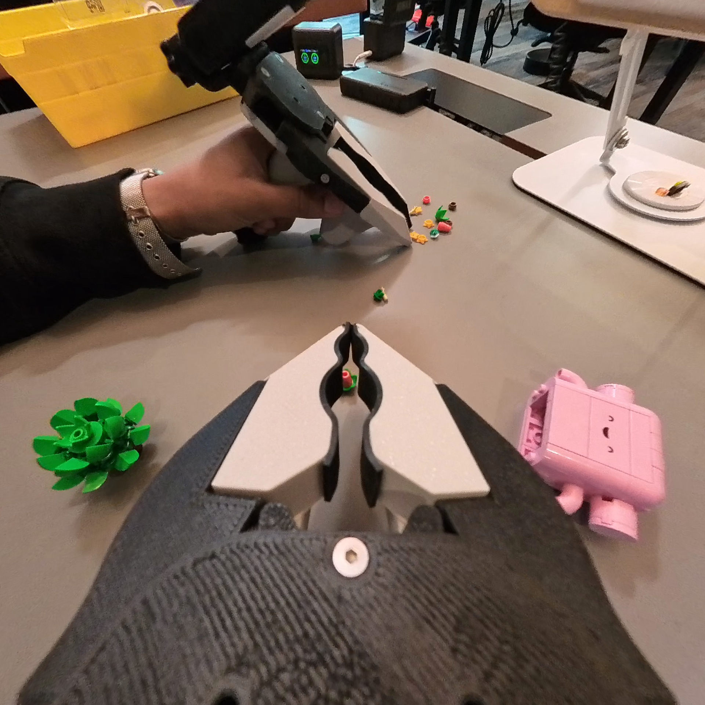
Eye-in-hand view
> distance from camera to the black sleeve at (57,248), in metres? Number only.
0.203
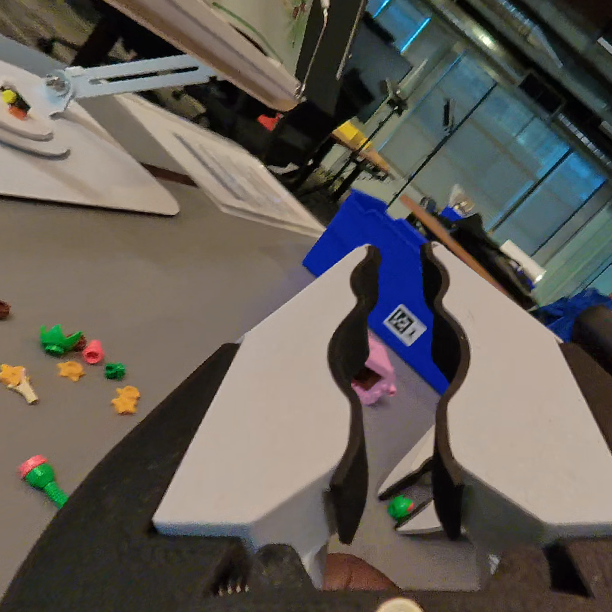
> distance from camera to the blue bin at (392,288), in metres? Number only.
0.517
